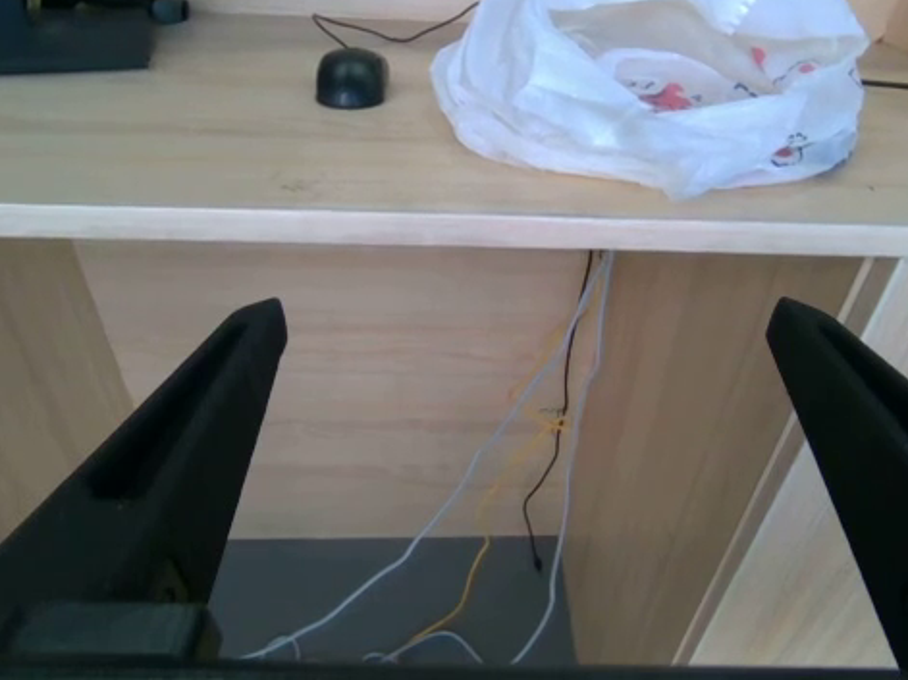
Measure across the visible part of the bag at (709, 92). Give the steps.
Actual span ≈ 27.5 cm
Edge pixels: (436, 92), (862, 92)
Span in the image = 862 − 436 = 426 px
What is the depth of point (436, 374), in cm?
95.3
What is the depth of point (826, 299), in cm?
40.0
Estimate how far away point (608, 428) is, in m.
0.839
